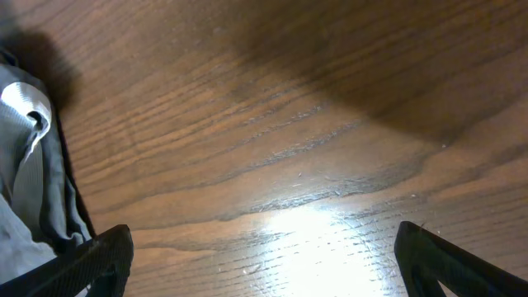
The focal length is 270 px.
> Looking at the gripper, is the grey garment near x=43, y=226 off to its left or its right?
left
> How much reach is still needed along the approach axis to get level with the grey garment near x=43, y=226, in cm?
10.1
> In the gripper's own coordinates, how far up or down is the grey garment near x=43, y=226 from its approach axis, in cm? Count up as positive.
-8.1
